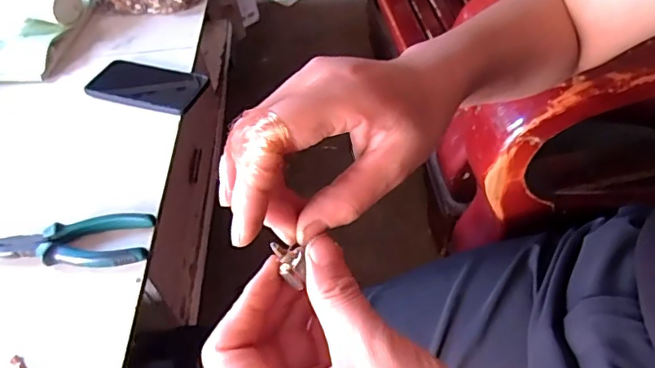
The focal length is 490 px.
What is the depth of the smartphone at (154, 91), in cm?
68.3
